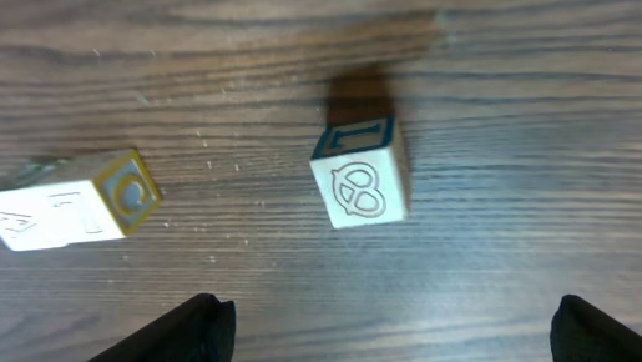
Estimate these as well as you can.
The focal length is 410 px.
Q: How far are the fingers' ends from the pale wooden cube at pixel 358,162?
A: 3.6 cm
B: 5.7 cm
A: B
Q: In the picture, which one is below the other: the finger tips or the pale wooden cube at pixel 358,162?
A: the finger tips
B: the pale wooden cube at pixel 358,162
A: A
